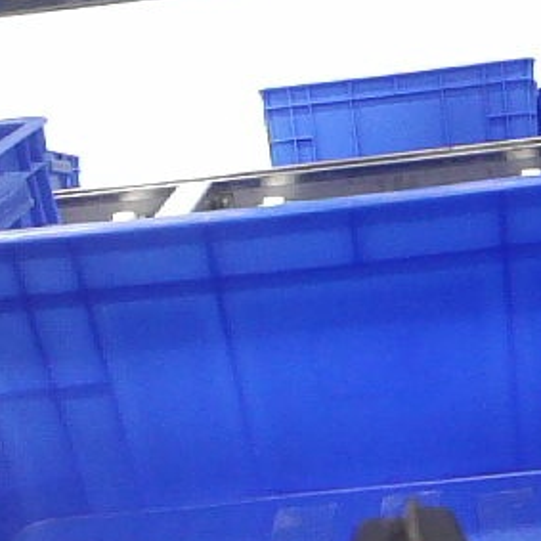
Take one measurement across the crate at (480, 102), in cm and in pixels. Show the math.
Actual span ≈ 37.5 cm
Edges: (268, 128), (534, 97)
Span in pixels = √((534 − 268)² + (128 − 97)²) = 268 px
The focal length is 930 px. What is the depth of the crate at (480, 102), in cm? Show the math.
Distance = focal length × actual span / span in pixels = 930 × 37.5 / 268 = 130.1 cm
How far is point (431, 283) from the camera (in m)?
0.437
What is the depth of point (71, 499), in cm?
48.4
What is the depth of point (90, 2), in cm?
176.1
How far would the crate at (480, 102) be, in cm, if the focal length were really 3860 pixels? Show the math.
Distance = focal length × actual span / span in pixels = 3860 × 37.5 / 268 = 540.1 cm
